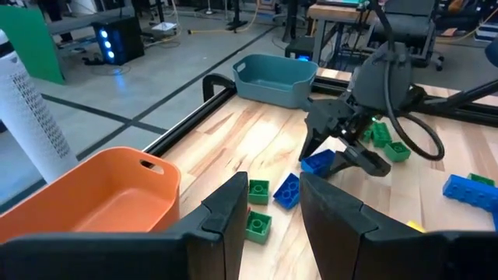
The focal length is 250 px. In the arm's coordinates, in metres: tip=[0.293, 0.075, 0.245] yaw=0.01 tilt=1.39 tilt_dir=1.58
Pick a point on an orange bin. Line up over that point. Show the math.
Orange bin: pixel (114, 195)
Going straight down, the gripper lands: below the picture
Gap right in the picture ≈ -0.226 m
Gap up in the picture ≈ 0.212 m
Picture right, in the arm's axes = (cos(yaw), sin(yaw)) = (cos(0.01), sin(0.01)) = (1.000, 0.010)
Picture up, in the arm's axes = (-sin(yaw), cos(yaw)) = (-0.010, 1.000)
Move = gap right * picture right + gap up * picture up = -0.226 * (1.000, 0.010) + 0.212 * (-0.010, 1.000) = (-0.228, 0.210) m
Goal = tip + move = (0.293, 0.075) + (-0.228, 0.210) = (0.065, 0.285) m
Length of the move = sqrt((-0.228)^2 + 0.210^2) = 0.310 m
Lined up before the move (within 0.02 m)? 0.310 >= 0.02, so no
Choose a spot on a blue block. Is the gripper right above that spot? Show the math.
Blue block: pixel (315, 164)
Going straight down, the gripper lands: below the picture
Gap right in the picture ≈ 0.097 m
Gap up in the picture ≈ 0.259 m
Picture right, in the arm's axes = (cos(yaw), sin(yaw)) = (cos(0.01), sin(0.01)) = (1.000, 0.010)
Picture up, in the arm's axes = (-sin(yaw), cos(yaw)) = (-0.010, 1.000)
Move = gap right * picture right + gap up * picture up = 0.097 * (1.000, 0.010) + 0.259 * (-0.010, 1.000) = (0.094, 0.260) m
Goal = tip + move = (0.293, 0.075) + (0.094, 0.260) = (0.387, 0.335) m
Length of the move = sqrt(0.094^2 + 0.260^2) = 0.276 m
Lined up (within 0.02 m)? 0.276 >= 0.02, so no
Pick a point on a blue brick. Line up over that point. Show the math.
Blue brick: pixel (472, 193)
Going straight down, the gripper lands: below the picture
Gap right in the picture ≈ 0.330 m
Gap up in the picture ≈ 0.208 m
Picture right, in the arm's axes = (cos(yaw), sin(yaw)) = (cos(0.01), sin(0.01)) = (1.000, 0.010)
Picture up, in the arm's axes = (-sin(yaw), cos(yaw)) = (-0.010, 1.000)
Move = gap right * picture right + gap up * picture up = 0.330 * (1.000, 0.010) + 0.208 * (-0.010, 1.000) = (0.328, 0.211) m
Goal = tip + move = (0.293, 0.075) + (0.328, 0.211) = (0.621, 0.286) m
Length of the move = sqrt(0.328^2 + 0.211^2) = 0.390 m
Lined up before the move (within 0.02 m)? 0.390 >= 0.02, so no
